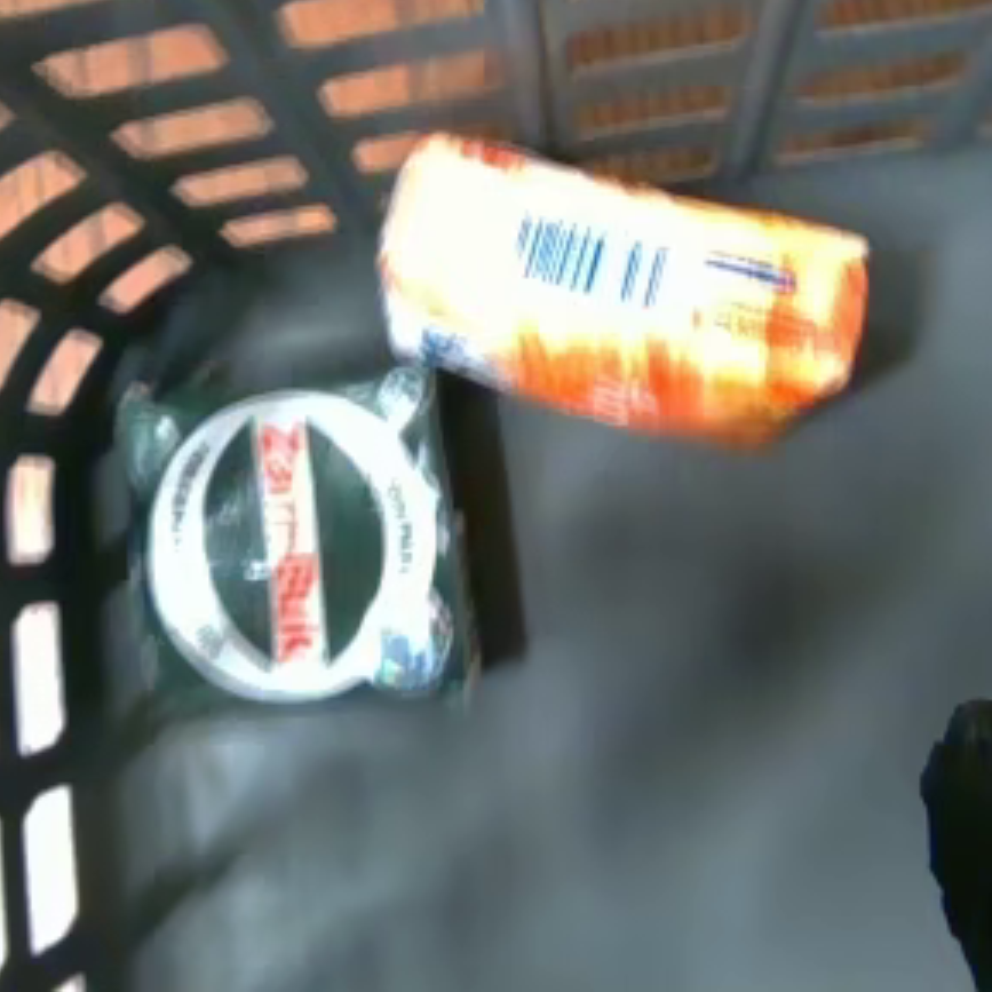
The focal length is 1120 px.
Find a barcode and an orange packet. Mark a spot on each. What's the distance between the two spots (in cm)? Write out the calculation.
Barcode: at (574, 259), depth ≈ 17.4 cm
Orange packet: at (643, 307), depth ≈ 17.1 cm
Difference across the image ≈ 1.3 cm
Depth difference = 17.4 - 17.1 = 0.3 cm
Total distance = √(difference across the image² + depth difference²) = √(1.3² + 0.3²) = 1.3 cm
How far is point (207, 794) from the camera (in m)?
0.227
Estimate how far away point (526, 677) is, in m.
0.217
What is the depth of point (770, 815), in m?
0.206
